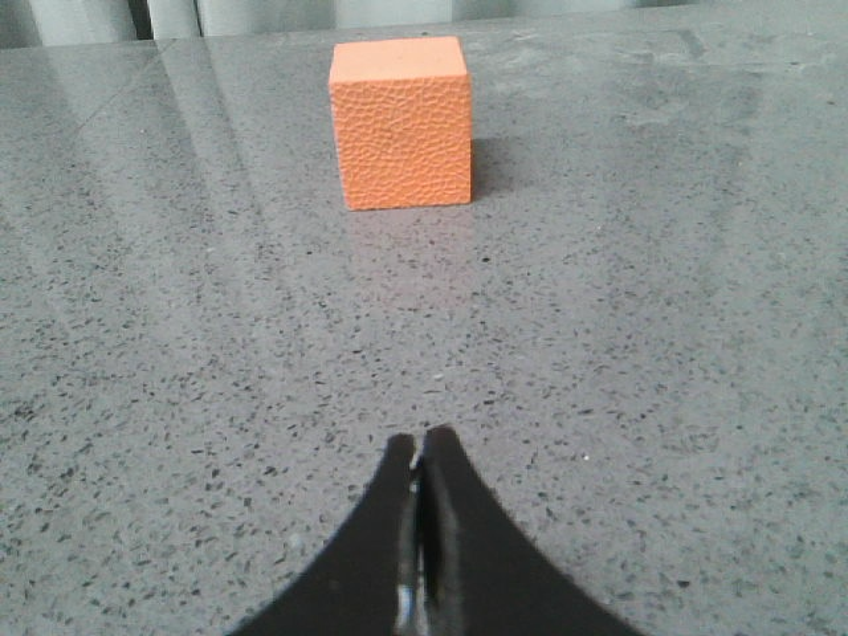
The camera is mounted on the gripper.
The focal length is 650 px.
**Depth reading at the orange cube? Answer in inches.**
Roughly 11.1 in.

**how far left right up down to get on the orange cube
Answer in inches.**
I'd say 0.5 in to the left and 1.8 in up.

